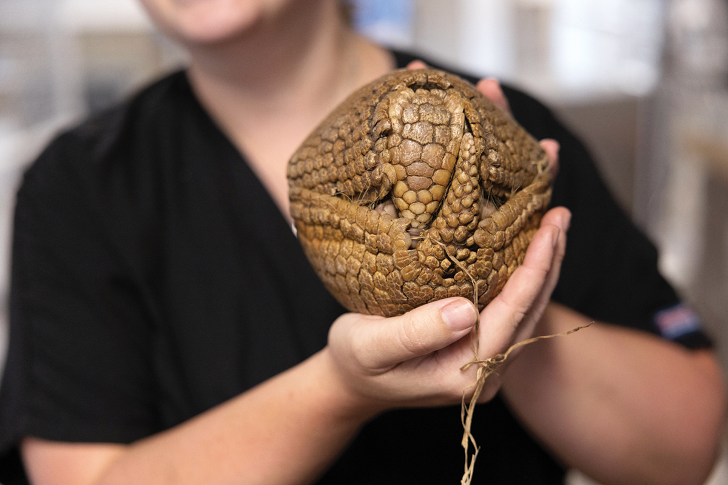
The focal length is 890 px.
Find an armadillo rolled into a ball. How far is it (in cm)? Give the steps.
Location: (416, 194)
Edges: (296, 229), (545, 157)
Span in pixels = sqrt((545 - 296)^2 + (229 - 157)^2) = 259 px
Actual span: about 12.8 cm
Depth = focal length * actual span / span in pixels = 890 * 12.8 / 259 = 44.0 cm
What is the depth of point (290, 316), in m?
0.610
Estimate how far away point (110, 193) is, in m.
0.635
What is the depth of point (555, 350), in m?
0.550
